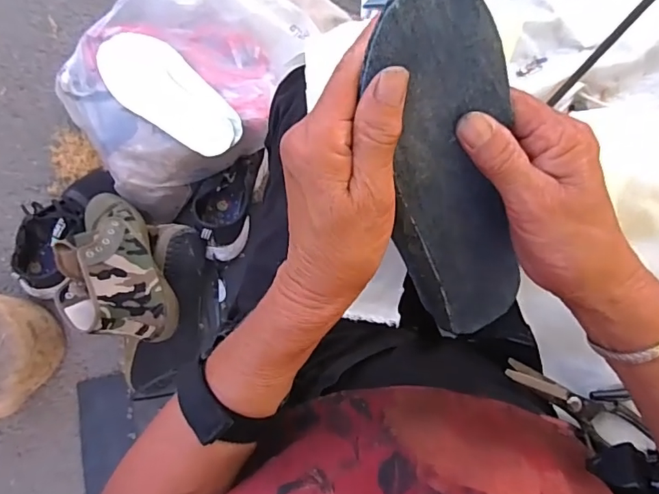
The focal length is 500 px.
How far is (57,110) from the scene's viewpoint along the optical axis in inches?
36.41

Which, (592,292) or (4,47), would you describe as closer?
(592,292)

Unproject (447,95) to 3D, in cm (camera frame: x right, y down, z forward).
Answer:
(5.9, -7.6, 25.6)

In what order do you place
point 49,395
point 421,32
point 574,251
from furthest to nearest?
1. point 49,395
2. point 574,251
3. point 421,32

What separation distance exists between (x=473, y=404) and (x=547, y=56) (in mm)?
815

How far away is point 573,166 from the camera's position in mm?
260

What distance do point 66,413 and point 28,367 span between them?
174 mm

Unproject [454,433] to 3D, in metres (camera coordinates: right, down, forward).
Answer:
(0.077, 0.115, 0.309)

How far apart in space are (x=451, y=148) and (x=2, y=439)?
99.5 centimetres

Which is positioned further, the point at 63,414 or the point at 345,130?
the point at 63,414

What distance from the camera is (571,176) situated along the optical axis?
0.853 ft

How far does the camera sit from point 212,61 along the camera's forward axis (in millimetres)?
802

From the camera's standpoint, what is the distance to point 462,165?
0.933ft

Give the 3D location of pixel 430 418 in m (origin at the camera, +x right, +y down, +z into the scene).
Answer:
(0.065, 0.111, 0.323)

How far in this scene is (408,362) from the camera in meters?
0.42

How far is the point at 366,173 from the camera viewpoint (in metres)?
0.24

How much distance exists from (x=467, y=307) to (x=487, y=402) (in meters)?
0.07

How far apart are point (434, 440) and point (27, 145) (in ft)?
3.07

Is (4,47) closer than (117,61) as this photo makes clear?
No

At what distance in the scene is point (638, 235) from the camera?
16.03 inches

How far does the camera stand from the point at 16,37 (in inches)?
38.35

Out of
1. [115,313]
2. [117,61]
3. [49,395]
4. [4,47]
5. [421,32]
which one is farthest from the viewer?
[4,47]

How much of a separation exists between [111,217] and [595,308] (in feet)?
2.32
